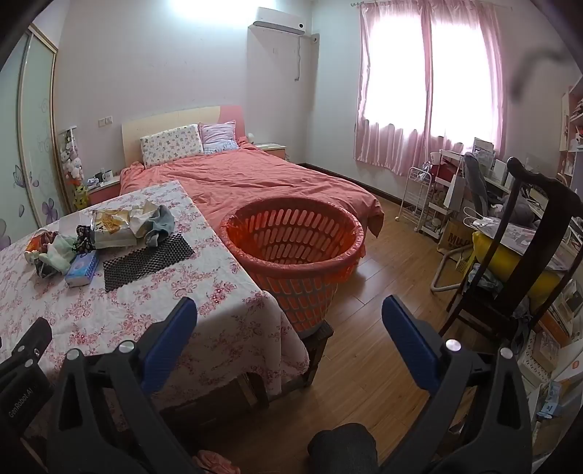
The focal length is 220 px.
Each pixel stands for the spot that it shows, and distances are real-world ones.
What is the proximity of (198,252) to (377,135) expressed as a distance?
2648 millimetres

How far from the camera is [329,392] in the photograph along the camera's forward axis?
755 mm

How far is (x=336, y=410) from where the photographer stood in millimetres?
681

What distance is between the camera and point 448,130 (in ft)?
5.296

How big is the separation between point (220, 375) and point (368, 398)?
76.1cm

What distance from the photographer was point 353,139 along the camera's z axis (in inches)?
106.87

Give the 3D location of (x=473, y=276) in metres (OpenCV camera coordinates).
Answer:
(0.751, 0.159, 0.680)

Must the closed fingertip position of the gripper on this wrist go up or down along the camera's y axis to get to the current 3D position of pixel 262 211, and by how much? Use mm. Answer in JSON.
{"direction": "up", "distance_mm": 102}

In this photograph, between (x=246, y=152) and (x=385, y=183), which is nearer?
(x=246, y=152)

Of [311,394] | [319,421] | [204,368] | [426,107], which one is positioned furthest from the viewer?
[426,107]

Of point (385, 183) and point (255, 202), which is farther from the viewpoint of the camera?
point (385, 183)

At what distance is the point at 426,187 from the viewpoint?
2.025m

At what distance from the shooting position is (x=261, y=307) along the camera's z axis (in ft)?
0.882

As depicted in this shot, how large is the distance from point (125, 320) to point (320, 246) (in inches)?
18.46

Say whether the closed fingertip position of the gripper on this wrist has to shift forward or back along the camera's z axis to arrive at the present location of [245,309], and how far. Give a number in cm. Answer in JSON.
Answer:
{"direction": "forward", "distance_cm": 12.7}

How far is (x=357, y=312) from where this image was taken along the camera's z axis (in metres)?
1.132

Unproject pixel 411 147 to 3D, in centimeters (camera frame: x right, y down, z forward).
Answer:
(130.7, -97.9, 201.8)

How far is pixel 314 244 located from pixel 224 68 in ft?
9.102

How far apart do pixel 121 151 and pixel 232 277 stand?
2636 mm

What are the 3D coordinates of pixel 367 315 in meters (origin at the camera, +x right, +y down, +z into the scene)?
(0.415, 0.419, 1.105)

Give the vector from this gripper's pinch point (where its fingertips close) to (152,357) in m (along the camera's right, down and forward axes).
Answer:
(-0.049, 0.005, -0.070)

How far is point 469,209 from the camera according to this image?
1.378 metres

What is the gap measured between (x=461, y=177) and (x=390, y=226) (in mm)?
840

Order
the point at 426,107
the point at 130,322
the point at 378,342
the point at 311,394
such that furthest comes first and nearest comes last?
the point at 426,107 → the point at 378,342 → the point at 311,394 → the point at 130,322

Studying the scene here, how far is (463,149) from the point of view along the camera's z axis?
155.3 centimetres

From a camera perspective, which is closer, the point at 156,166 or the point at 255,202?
the point at 255,202

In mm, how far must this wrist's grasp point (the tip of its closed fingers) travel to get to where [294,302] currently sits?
272
